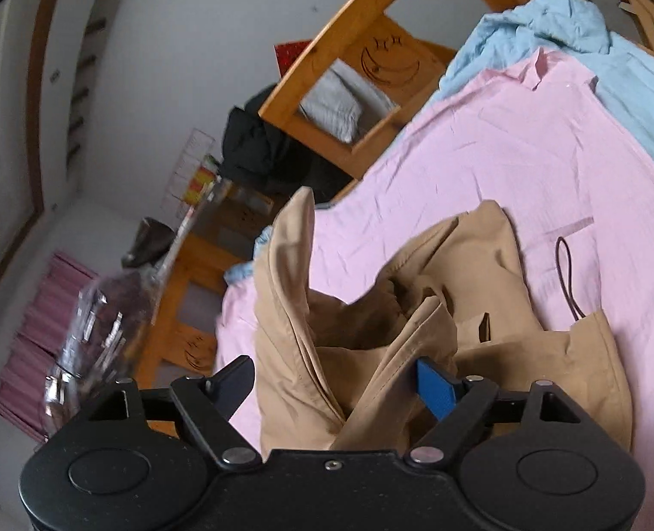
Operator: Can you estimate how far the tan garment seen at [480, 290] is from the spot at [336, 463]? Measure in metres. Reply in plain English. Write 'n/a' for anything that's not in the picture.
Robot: Straight-line distance, the spot at [336, 463] to the tan garment seen at [480, 290]: 0.229 m.
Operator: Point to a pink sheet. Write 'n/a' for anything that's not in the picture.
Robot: [501, 141]
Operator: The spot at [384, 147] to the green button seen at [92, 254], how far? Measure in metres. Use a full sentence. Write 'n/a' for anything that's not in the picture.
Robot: n/a
